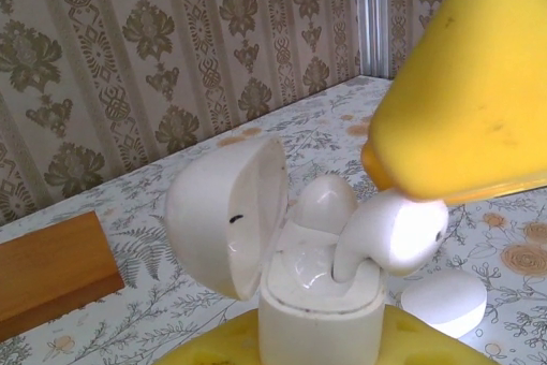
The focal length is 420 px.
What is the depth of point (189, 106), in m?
0.592
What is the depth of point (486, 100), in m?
0.051
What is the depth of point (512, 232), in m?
0.358
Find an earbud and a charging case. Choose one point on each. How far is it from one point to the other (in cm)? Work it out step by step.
Earbud: pixel (393, 230), depth ≈ 6.2 cm
Charging case: pixel (233, 239), depth ≈ 6.0 cm
Difference across the image ≈ 2.3 cm
Depth difference = 6.2 - 6.0 = 0.2 cm
Straight-line distance = sqrt(difference across the image^2 + depth difference^2) = sqrt(2.3^2 + 0.2^2) = 2.3 cm
